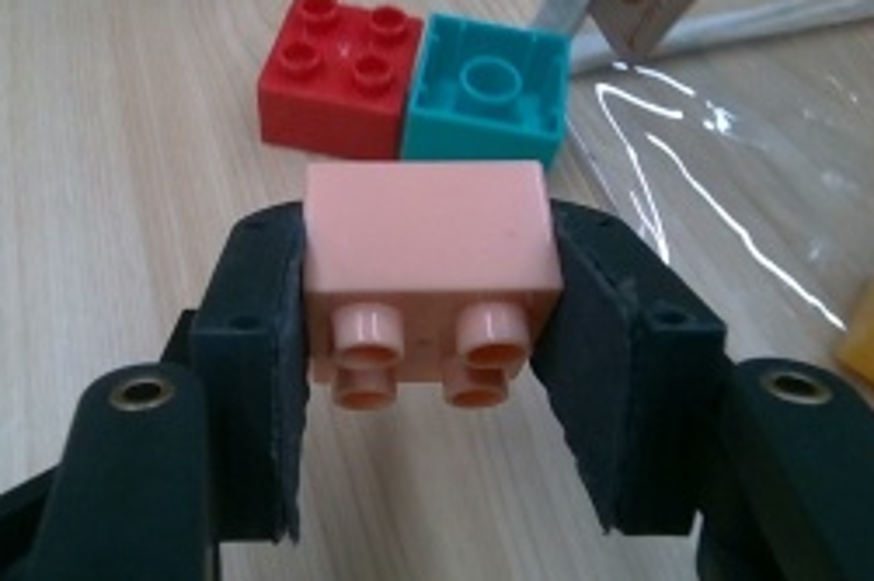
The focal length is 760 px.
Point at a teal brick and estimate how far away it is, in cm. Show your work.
Position in the image: (489, 95)
Endpoints: (416, 85), (565, 104)
Span in pixels = √((565 - 416)² + (104 - 85)²) = 150 px
Physical span ≈ 3.1 cm
Depth = focal length · physical span / span in pixels = 760 · 3.1 / 150 = 15.7 cm
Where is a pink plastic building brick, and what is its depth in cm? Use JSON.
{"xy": [430, 245], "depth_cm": 8.3}
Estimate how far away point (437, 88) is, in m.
0.164
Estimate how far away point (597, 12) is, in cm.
16.5
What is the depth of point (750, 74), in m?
0.196
